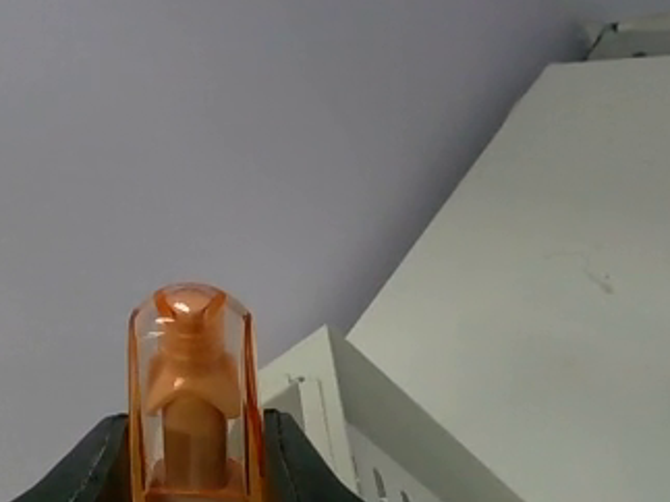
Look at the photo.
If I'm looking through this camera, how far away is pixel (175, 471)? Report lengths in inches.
5.4 inches, roughly.

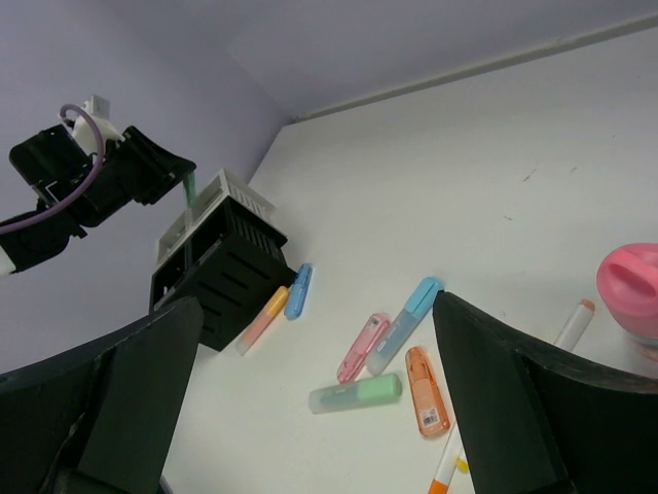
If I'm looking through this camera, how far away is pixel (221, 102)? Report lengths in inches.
34.8 inches, roughly.

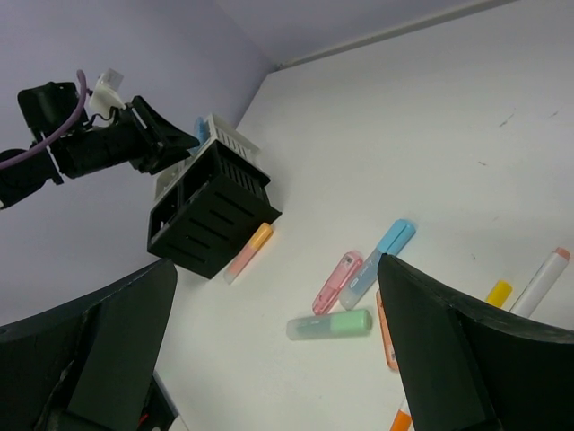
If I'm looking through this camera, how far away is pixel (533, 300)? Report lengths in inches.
10.8 inches, roughly.

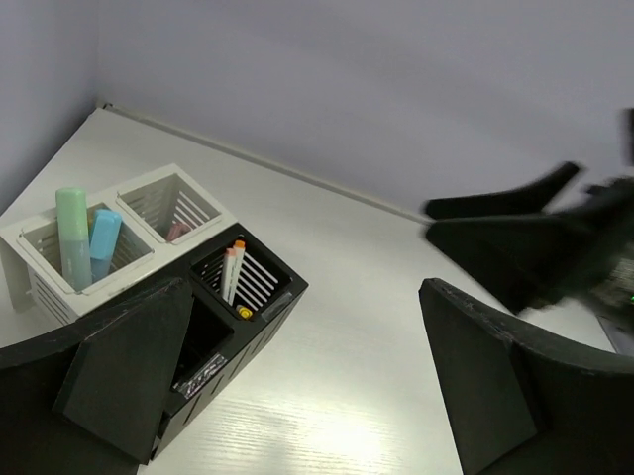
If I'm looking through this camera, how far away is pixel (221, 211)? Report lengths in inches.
17.0 inches, roughly.

